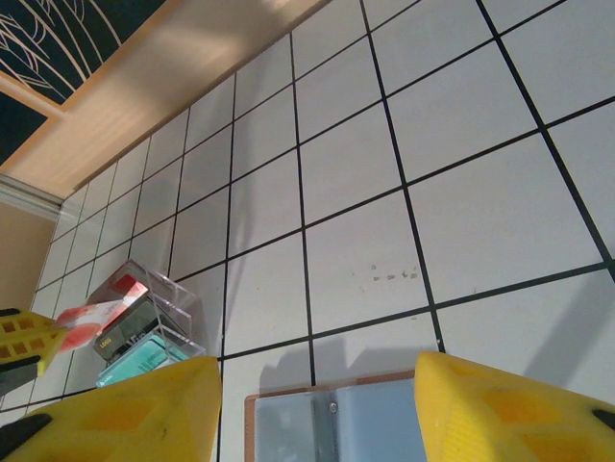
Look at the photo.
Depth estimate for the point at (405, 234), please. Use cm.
roughly 28.4 centimetres
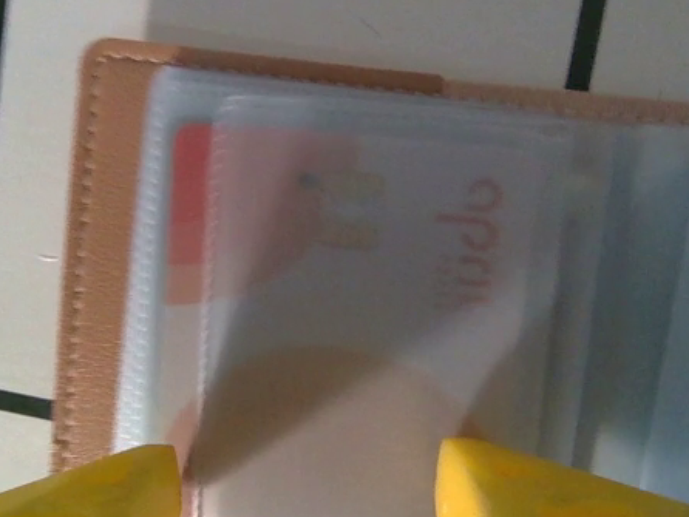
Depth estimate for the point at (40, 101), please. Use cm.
roughly 10.3 centimetres
